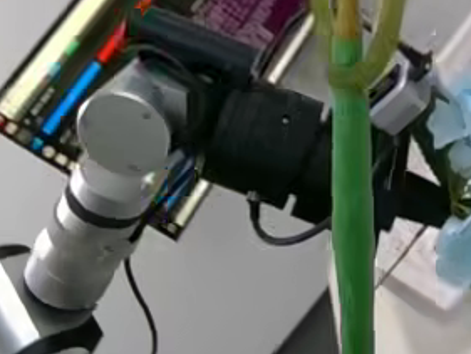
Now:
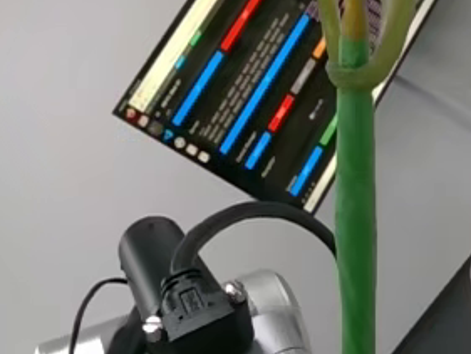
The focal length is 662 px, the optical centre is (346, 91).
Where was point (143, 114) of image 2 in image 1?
[11, 121]
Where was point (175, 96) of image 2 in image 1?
[47, 104]
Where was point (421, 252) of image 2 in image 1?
[290, 270]
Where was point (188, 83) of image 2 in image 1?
[61, 91]
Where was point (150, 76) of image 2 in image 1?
[20, 82]
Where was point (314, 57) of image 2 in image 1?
hidden
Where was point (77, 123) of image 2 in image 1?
out of view
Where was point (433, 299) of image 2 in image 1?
[300, 317]
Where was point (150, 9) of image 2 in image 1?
[24, 15]
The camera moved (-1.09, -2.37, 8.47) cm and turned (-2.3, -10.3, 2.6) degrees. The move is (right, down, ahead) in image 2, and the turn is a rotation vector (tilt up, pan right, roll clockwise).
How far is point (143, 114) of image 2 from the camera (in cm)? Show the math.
Same point in image 1: (11, 121)
Lens distortion: small
With the camera's turn undone = (11, 121) rotated by (2.3, 10.3, -2.6) degrees = (151, 105)
Parallax in y = 105 − 114 = -9 px, too small to triangulate
Estimated depth ≈ 193.9 cm
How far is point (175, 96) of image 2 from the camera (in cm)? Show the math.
Same point in image 1: (47, 104)
Lens distortion: small
With the camera's turn undone = (47, 104) rotated by (2.3, 10.3, -2.6) degrees = (181, 88)
Parallax in y = 88 − 96 = -8 px, too small to triangulate
Estimated depth ≈ 193.6 cm
